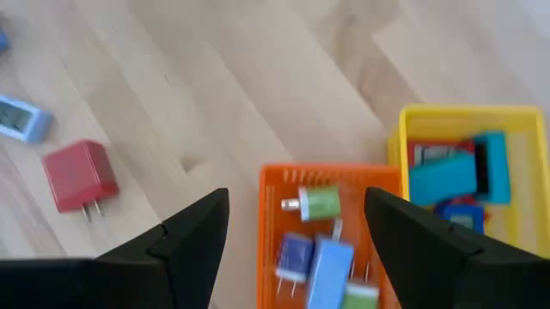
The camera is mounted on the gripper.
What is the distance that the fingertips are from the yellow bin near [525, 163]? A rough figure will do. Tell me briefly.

Around 23 cm to the yellow bin near [525, 163].

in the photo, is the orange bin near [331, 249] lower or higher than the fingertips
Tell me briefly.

In the photo, the orange bin near [331, 249] appears lower than the fingertips.

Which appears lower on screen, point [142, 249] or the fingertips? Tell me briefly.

Point [142, 249] is lower in the frame.

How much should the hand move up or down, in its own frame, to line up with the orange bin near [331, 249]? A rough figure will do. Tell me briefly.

You'd move 9 cm down.

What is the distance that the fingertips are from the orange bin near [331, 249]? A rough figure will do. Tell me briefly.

Around 13 cm to the orange bin near [331, 249].

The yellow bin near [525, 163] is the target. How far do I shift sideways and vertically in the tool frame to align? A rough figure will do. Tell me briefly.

Move 19 cm right and 3 cm down.

